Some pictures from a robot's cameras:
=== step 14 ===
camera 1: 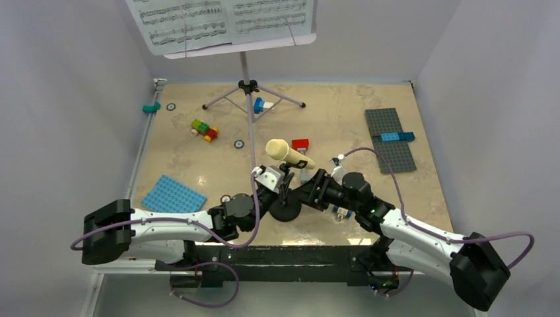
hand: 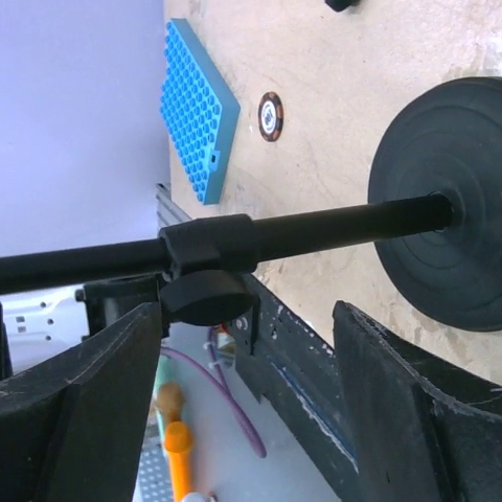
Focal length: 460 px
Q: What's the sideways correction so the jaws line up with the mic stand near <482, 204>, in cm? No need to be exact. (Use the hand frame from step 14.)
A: right: 10 cm
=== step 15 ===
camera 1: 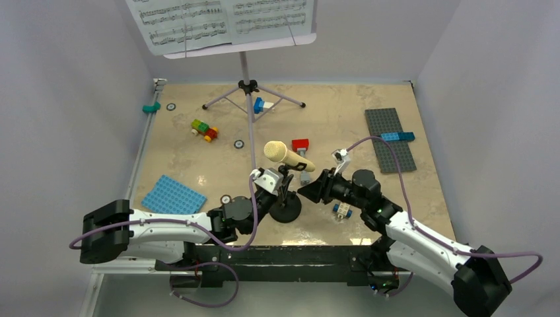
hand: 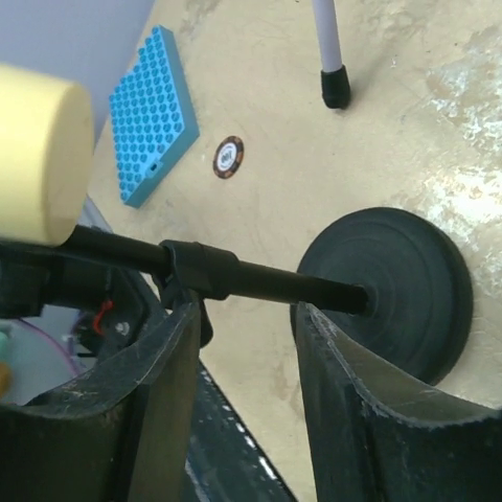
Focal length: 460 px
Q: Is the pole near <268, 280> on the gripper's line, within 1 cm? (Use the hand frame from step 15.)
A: no
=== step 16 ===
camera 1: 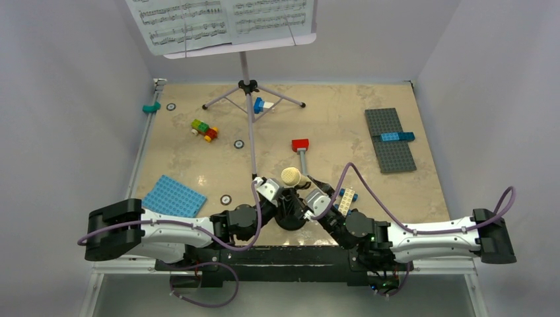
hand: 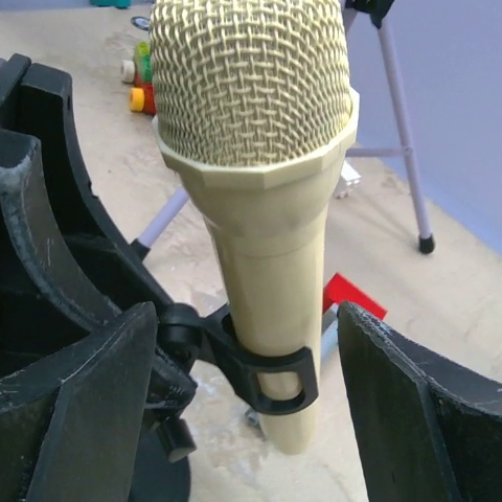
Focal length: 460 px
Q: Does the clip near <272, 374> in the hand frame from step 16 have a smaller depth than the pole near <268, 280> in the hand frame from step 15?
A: yes
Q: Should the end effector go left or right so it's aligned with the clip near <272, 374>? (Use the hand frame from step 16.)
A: right
